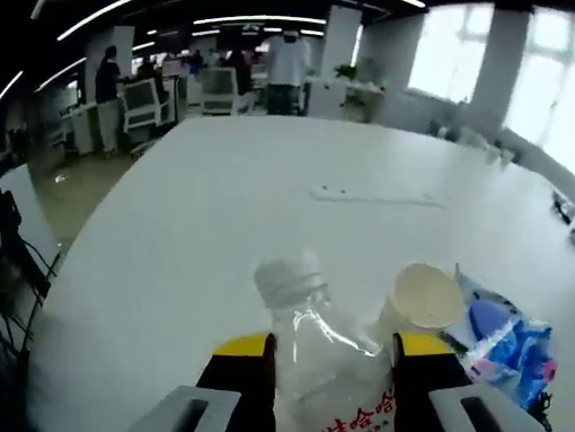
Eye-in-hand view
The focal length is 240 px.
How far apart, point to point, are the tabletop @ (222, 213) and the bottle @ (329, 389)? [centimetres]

33.0

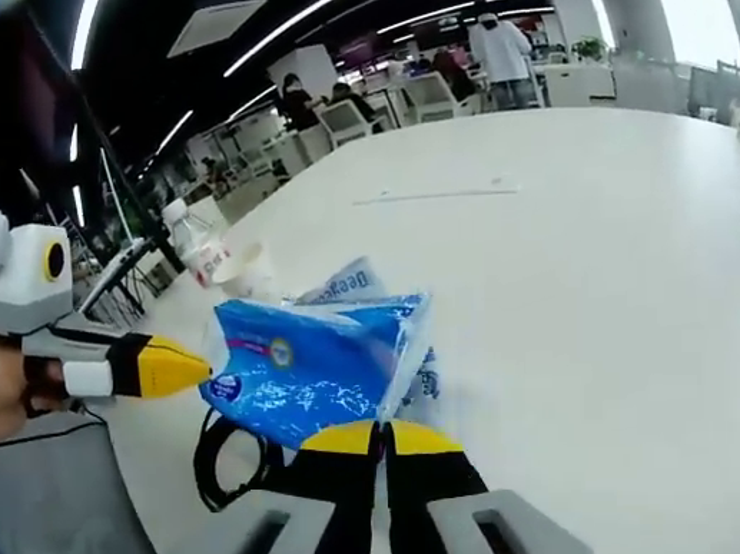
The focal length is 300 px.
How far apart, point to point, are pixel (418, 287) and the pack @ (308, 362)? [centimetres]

16.4

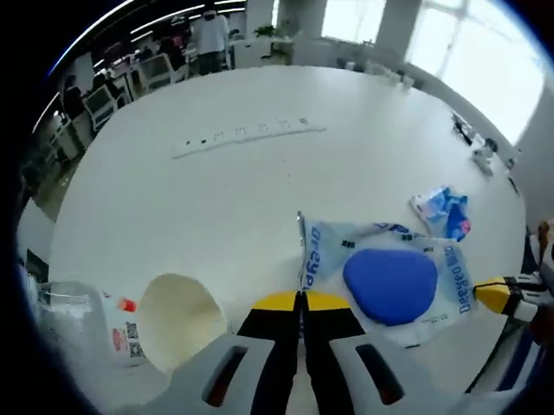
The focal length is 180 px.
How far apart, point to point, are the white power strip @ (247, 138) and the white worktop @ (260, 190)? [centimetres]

12.3

